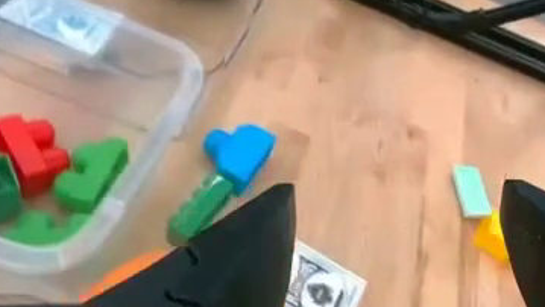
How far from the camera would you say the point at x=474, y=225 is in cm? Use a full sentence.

The estimated depth of the point at x=474, y=225 from the camera is 52.9 centimetres.

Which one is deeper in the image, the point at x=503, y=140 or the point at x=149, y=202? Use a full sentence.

Of the point at x=149, y=202 and the point at x=503, y=140, the camera is farther from the point at x=503, y=140.

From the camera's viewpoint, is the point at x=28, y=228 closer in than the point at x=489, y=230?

yes

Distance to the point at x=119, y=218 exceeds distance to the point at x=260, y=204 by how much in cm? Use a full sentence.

In this image, the point at x=119, y=218 is behind the point at x=260, y=204 by roughly 20.4 centimetres.

